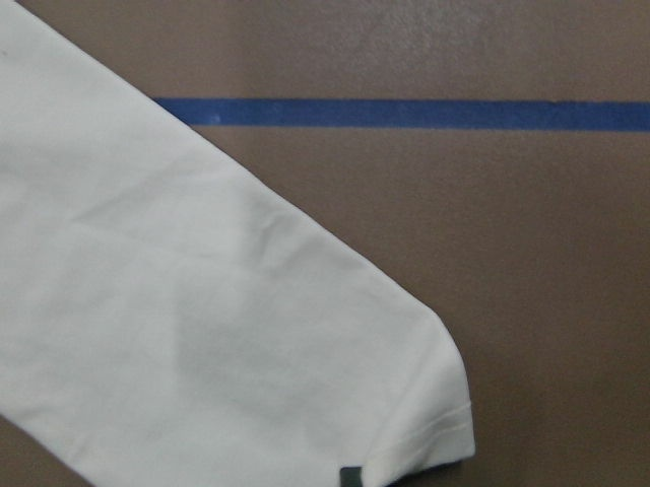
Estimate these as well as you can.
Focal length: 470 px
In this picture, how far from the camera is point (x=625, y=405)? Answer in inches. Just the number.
6.3
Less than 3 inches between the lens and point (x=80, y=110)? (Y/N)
N.
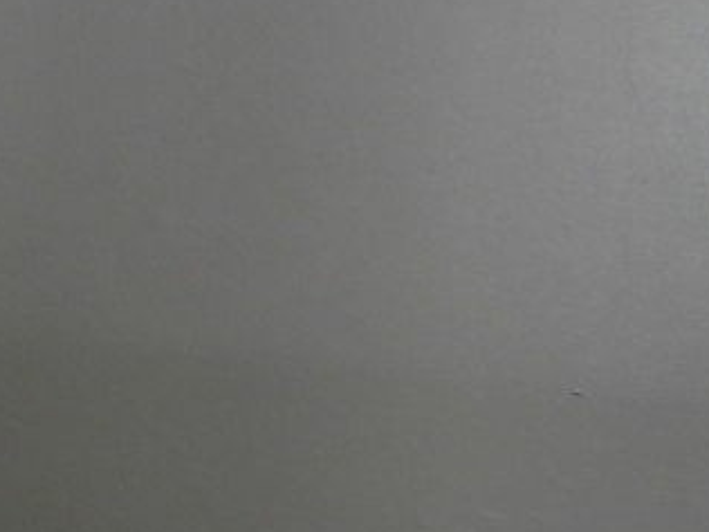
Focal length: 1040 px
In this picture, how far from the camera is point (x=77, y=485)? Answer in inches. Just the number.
12.5
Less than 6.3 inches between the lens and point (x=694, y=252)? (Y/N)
N.
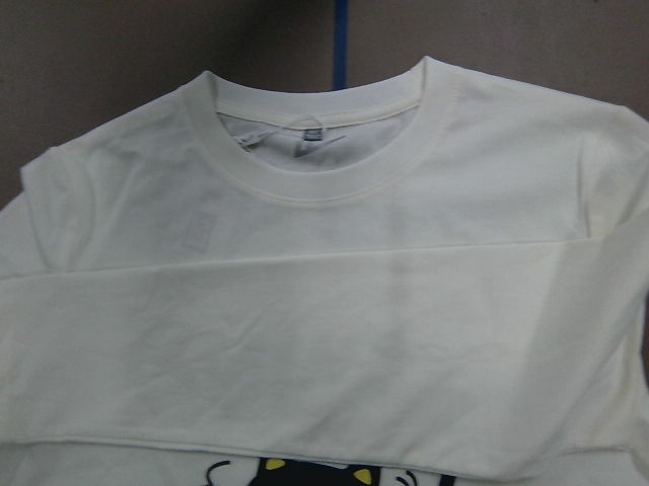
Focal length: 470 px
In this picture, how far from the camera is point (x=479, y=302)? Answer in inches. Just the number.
12.6
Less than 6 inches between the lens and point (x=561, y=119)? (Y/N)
N.
